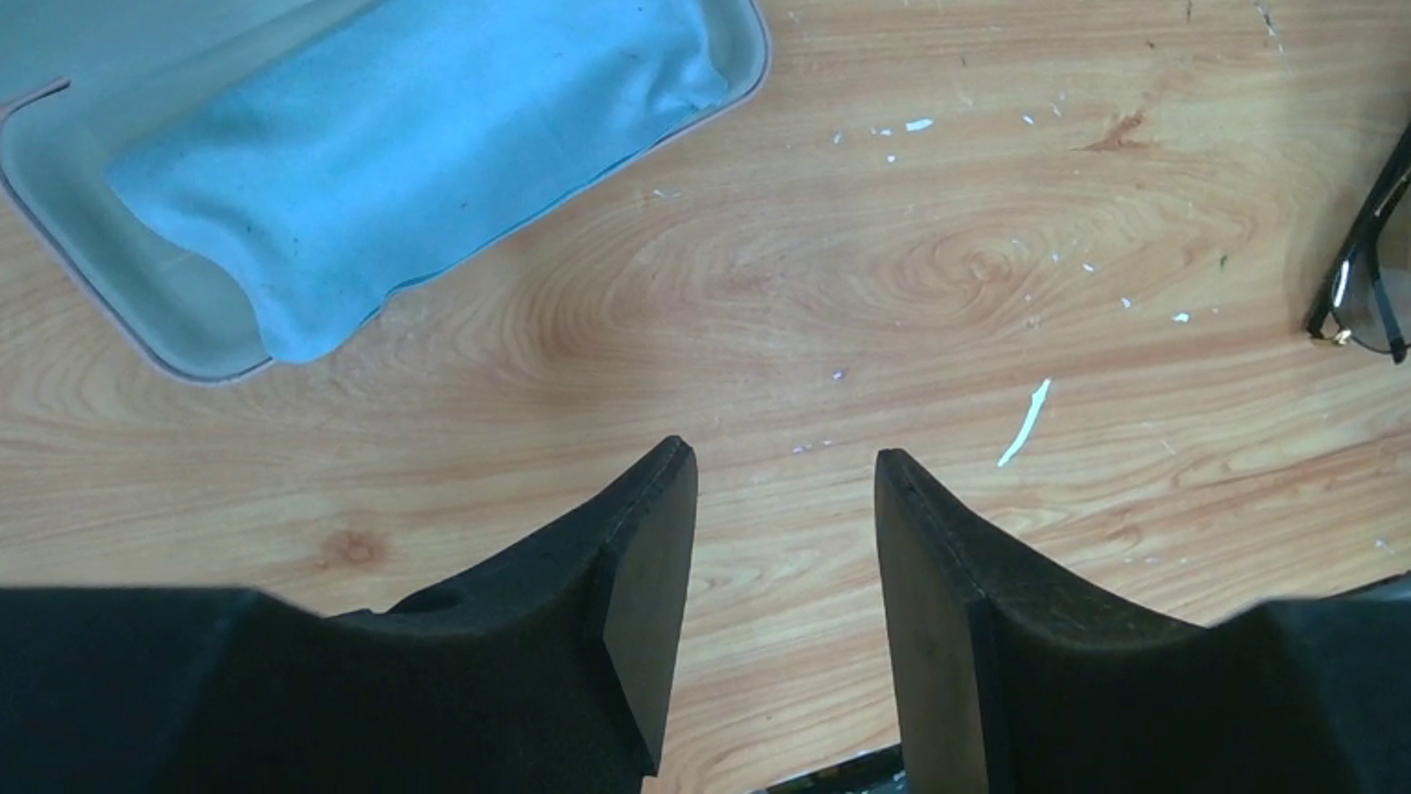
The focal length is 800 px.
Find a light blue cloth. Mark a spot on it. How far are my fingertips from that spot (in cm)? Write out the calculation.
Where the fingertips would meet: at (780, 460), depth ≈ 14.9 cm
Light blue cloth: at (372, 158), depth ≈ 18.3 cm
Forward = object depth − fingertip depth = 18.3 − 14.9 = 3.4 cm
Right of the fingertips ≈ -9.5 cm
Down from the fingertips ≈ -6.5 cm
Total distance = √(forward² + right² + down²) = √(3.4² + (-9.5)² + (-6.5)²) = 12.0 cm
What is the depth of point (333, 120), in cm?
17.8
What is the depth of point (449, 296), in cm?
20.4
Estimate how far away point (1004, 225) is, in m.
0.252
